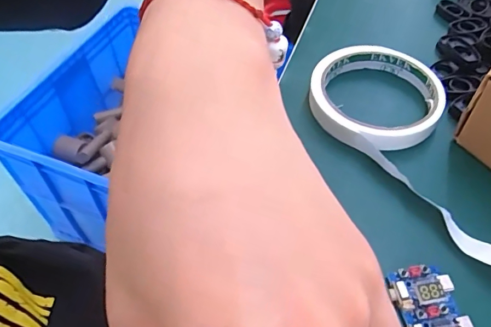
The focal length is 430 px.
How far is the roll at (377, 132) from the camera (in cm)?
30.6
